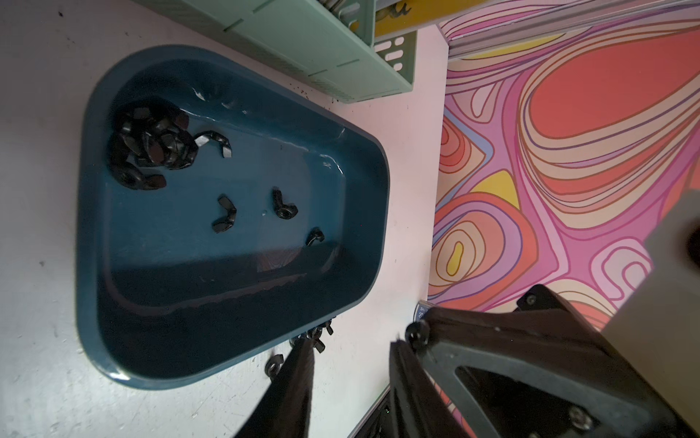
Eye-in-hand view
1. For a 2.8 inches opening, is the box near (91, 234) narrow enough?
nope
